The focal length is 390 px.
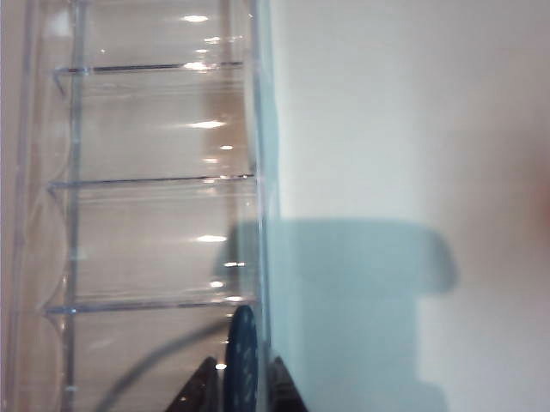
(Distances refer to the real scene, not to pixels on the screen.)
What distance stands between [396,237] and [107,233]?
10.3cm

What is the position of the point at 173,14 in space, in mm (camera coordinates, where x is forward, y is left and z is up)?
(152, 41, 74)

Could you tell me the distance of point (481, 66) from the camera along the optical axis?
0.150m

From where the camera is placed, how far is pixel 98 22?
152 mm

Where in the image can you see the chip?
[242,355]

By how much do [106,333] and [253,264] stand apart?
55 mm

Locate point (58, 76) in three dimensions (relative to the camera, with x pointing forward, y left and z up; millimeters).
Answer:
(149, 84, 49)

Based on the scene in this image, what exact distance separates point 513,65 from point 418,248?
0.080 m

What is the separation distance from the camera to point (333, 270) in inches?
5.46

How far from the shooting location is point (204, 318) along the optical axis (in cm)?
13.5

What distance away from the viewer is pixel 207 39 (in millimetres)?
150

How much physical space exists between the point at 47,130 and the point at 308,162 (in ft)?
0.321

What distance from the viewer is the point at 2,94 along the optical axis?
0.487 ft

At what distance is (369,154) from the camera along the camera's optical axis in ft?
0.476

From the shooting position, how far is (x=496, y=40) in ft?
0.497
